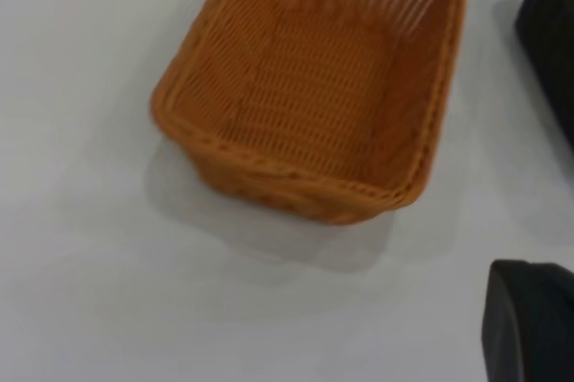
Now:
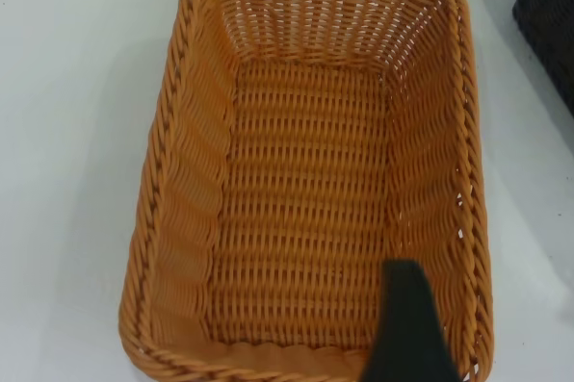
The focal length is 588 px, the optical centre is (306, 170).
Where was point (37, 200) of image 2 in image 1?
[105, 58]
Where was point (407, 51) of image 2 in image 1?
[417, 22]
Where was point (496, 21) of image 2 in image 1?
[499, 30]
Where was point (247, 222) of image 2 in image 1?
[261, 108]
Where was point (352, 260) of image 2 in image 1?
[337, 152]
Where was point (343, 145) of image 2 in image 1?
[350, 77]
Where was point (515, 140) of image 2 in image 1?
[495, 112]
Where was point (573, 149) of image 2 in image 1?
[543, 130]
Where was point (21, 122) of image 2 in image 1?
[109, 7]
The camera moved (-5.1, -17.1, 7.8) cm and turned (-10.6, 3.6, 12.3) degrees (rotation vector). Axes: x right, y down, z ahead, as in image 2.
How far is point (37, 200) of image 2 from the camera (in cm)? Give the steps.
Match in image 1: (105, 58)
Lens distortion: small
Without the rotation = (105, 58) rotated by (10.6, -3.6, -12.3) degrees = (19, -10)
Disparity in y = -10 - 200 = -210 px
Pixels from centre = -10 - 170 = -180 px
Depth = (focal length * move down - pixels from centre * move ahead) / disparity = (588 * (-17.1) - (-180) * 7.8) / (-210) = (-10054.8 - (-1404)) / (-210) = -8650.8 / (-210) = 41.2 cm
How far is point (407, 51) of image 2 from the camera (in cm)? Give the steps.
Match in image 1: (417, 22)
Lens distortion: small
Without the rotation = (417, 22) rotated by (10.6, -3.6, -12.3) degrees = (338, -116)
Disparity in y = -116 - 51 = -167 px
Pixels from centre = -116 - 170 = -286 px
Depth = (focal length * move down - pixels from centre * move ahead) / disparity = (588 * (-17.1) - (-286) * 7.8) / (-167) = (-10054.8 - (-2230.8)) / (-167) = -7824 / (-167) = 46.9 cm
